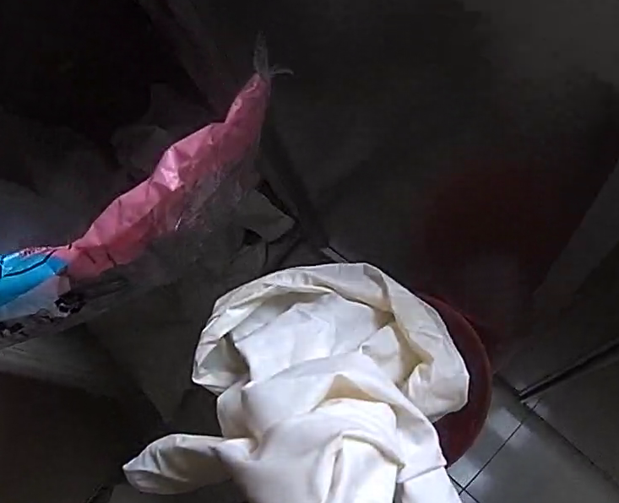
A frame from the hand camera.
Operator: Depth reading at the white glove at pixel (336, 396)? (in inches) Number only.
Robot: 3.9
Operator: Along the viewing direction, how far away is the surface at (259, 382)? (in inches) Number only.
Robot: 3.9
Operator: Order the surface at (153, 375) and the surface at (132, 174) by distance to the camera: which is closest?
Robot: surface at (132, 174)
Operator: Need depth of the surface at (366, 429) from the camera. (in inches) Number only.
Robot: 3.5
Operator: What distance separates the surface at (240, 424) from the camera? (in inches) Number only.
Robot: 3.9
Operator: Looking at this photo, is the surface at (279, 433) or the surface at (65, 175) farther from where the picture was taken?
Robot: surface at (65, 175)
